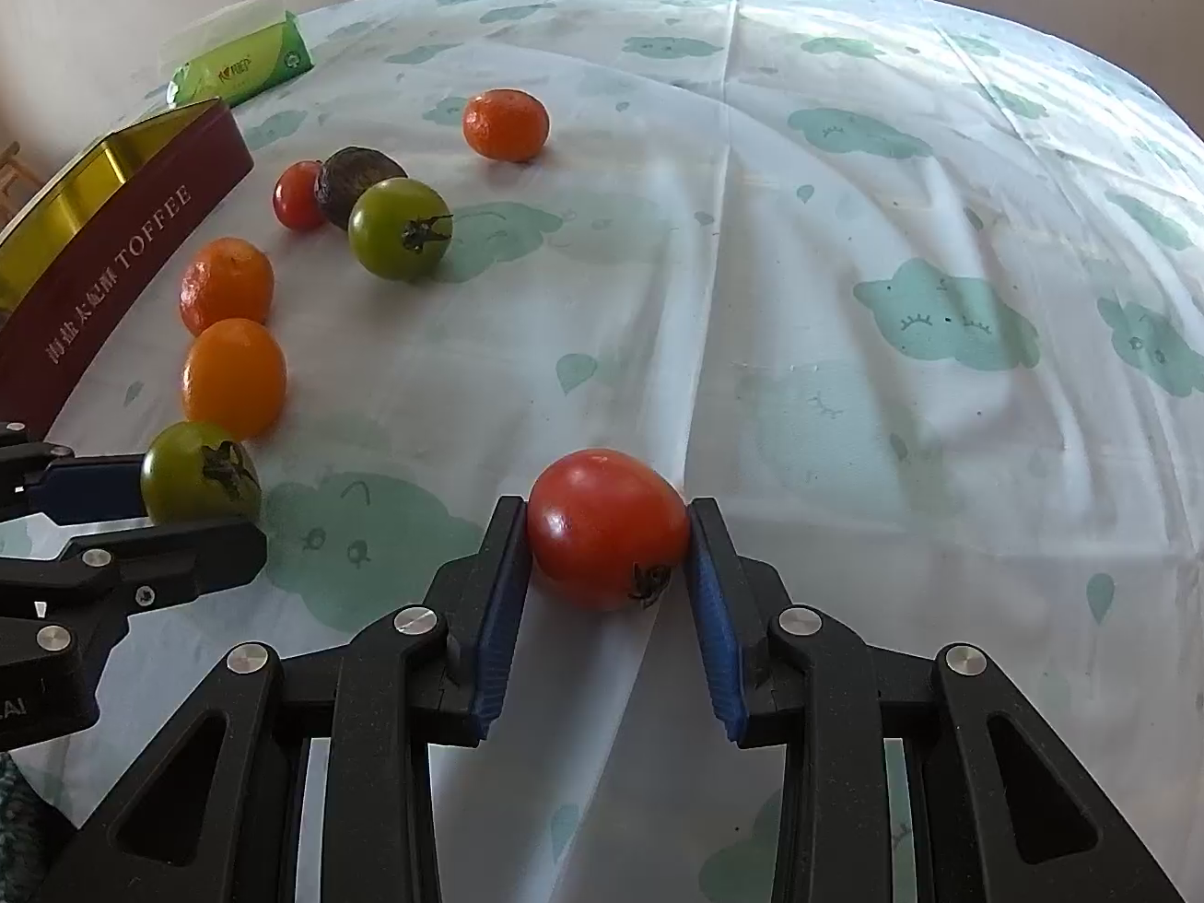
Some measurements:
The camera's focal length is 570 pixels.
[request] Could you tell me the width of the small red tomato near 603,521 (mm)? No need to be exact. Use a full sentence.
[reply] A grasp on the small red tomato near 603,521 requires a jaw opening of about 33 mm.
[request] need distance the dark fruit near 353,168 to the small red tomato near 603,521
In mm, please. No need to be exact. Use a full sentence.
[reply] A string stretched from the dark fruit near 353,168 to the small red tomato near 603,521 would measure 183 mm.
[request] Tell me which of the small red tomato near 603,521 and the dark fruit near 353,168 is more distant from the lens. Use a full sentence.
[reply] Of the two, the small red tomato near 603,521 and the dark fruit near 353,168, the farther is the dark fruit.
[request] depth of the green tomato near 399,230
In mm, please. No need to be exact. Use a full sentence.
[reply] The range from the camera to the green tomato near 399,230 is 174 mm.
